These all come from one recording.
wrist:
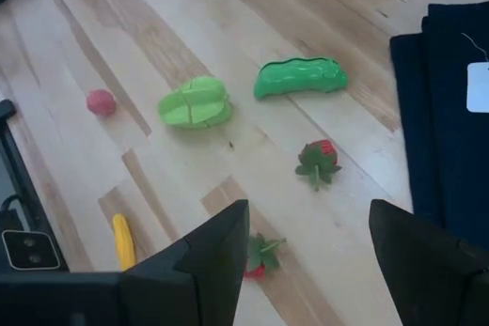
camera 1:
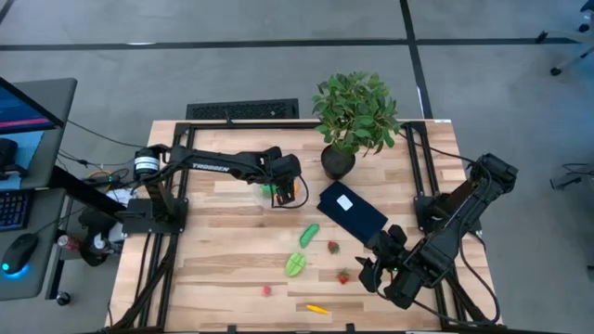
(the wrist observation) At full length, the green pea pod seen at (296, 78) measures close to 8.7 centimeters.
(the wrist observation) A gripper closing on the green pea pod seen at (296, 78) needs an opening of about 3.2 centimeters.
